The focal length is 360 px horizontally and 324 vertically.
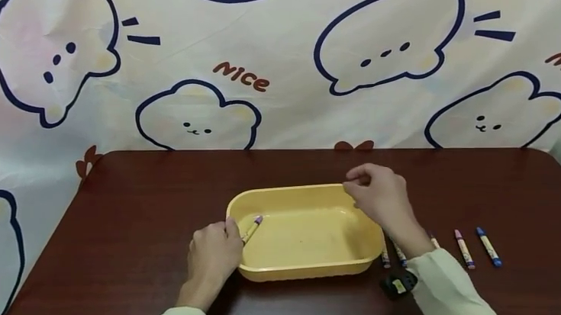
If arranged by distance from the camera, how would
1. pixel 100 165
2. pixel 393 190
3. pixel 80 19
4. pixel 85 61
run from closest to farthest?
1. pixel 393 190
2. pixel 80 19
3. pixel 85 61
4. pixel 100 165

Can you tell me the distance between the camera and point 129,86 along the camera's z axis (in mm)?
683

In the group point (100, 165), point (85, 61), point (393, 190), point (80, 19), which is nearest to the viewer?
point (393, 190)

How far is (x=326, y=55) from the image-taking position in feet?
2.053

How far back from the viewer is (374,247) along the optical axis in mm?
659

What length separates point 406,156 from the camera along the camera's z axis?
2.744 feet

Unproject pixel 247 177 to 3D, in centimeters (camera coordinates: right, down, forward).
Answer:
(-7.2, 4.8, 80.5)

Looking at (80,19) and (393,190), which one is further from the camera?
(80,19)

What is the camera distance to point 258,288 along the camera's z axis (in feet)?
1.948

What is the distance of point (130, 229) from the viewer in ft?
2.189

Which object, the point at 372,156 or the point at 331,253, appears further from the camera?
the point at 372,156

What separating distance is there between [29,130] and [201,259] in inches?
13.31

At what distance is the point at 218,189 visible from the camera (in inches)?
30.73

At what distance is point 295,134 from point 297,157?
0.210ft

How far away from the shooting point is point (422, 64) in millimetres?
688

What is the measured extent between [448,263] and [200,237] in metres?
0.323

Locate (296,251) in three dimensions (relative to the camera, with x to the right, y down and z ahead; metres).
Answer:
(0.026, 0.172, 0.634)

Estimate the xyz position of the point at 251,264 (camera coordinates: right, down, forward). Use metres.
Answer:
(-0.048, 0.192, 0.623)

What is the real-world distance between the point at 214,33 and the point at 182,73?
0.370 feet

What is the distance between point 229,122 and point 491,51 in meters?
0.513

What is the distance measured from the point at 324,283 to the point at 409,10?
51.5 centimetres

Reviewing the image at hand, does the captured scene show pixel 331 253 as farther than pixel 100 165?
No

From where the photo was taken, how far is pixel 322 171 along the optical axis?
804mm
